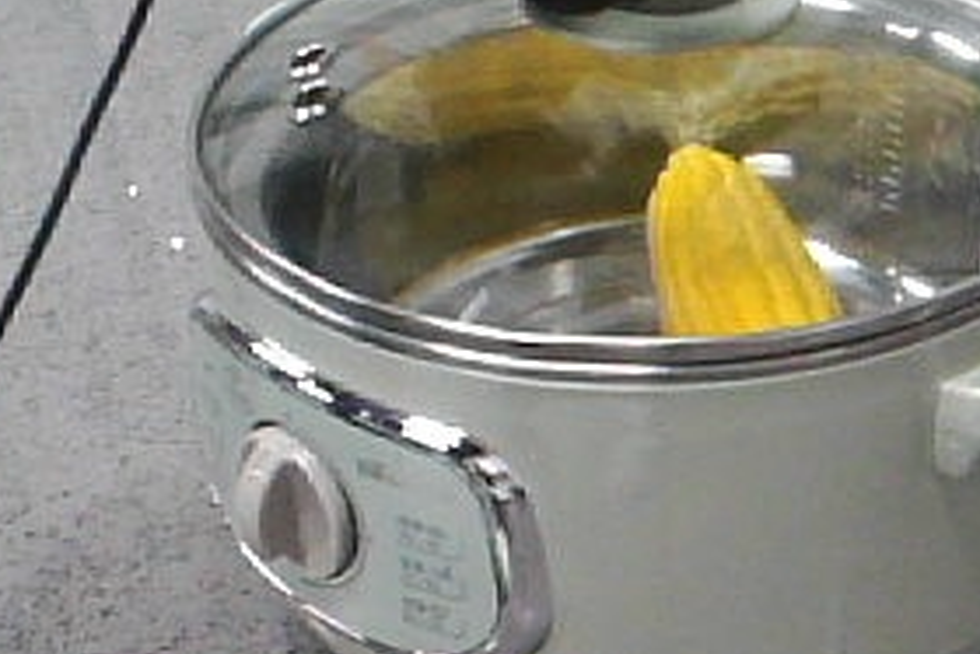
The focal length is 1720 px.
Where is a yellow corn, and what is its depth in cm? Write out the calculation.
Location: (740, 246)
Edges: (652, 249), (801, 228)
Size in pixels = √((801 - 652)² + (249 - 228)²) = 150 px
Actual size ≈ 4.3 cm
Distance from the camera = focal length · actual size / size in pixels = 1720 · 4.3 / 150 = 49.3 cm
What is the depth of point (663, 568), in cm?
38.5
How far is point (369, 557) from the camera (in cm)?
39.9
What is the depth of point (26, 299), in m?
0.637
